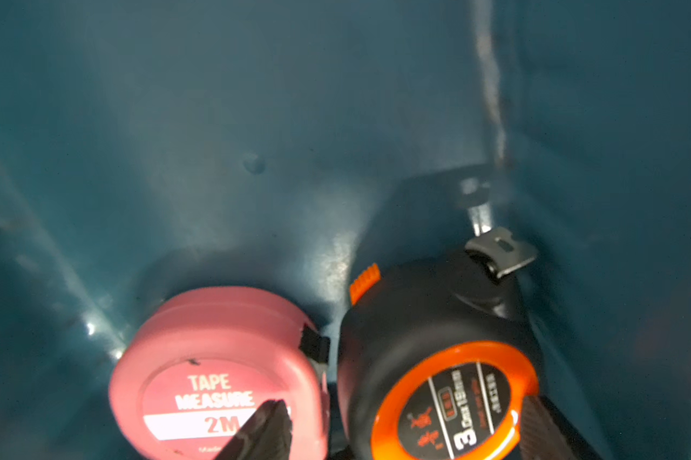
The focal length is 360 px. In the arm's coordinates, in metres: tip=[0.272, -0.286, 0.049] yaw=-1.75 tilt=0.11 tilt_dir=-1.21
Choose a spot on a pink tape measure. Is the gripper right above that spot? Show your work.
Pink tape measure: at (216, 355)
Spot straight below the gripper: (391, 412)
Offset right in the picture ≈ -0.046 m
Offset up in the picture ≈ 0.011 m
Picture right, in the arm's axes = (cos(yaw), sin(yaw)) = (cos(-1.75), sin(-1.75)) = (-0.178, -0.984)
Picture up, in the arm's axes = (-sin(yaw), cos(yaw)) = (0.984, -0.178)
Move = offset right × picture right + offset up × picture up = -0.046 × (-0.178, -0.984) + 0.011 × (0.984, -0.178) = (0.019, 0.043) m
New position = tip + move = (0.272, -0.286) + (0.019, 0.043) = (0.291, -0.243) m
Length of the move = √(0.019² + 0.043²) = 0.047 m
Lined up (within 0.02 m)? 0.047 ≥ 0.02, so no
